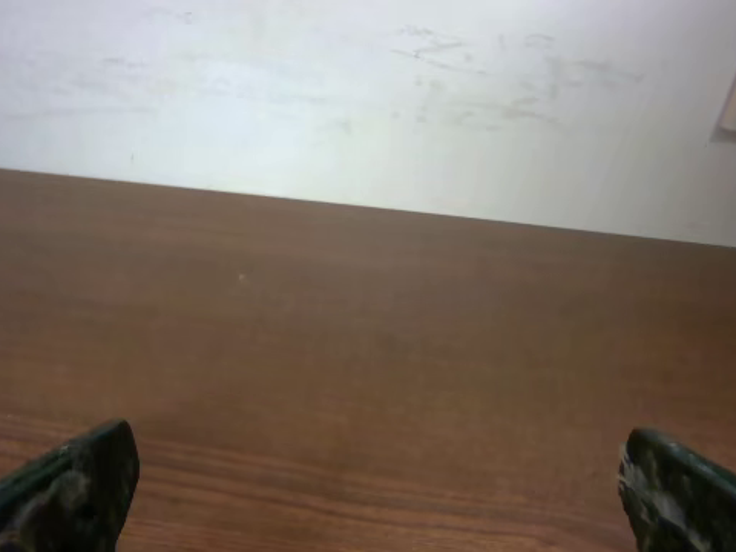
Compared with point (322,62), is point (255,353) closer to the camera? -> Yep
Which one is more distant from the lens: point (167,177) or point (149,419)? Tell me briefly. -> Probably point (167,177).
Would you say point (273,258) sits under 400 mm away from the camera? -> Nope
Find the depth of point (621,97). Tell me briefly. -> 537 mm or so.
What distance separates point (39,417) from the camera? Tell me briefly. -> Point (39,417) sits about 311 mm away.
What is the Euclidean distance between point (255,353) and point (621,97)? Tell me briefly. -> They're about 474 mm apart.
Between point (39,417) and point (273,258), what's the distance? Tell me briefly. -> Close to 244 mm.
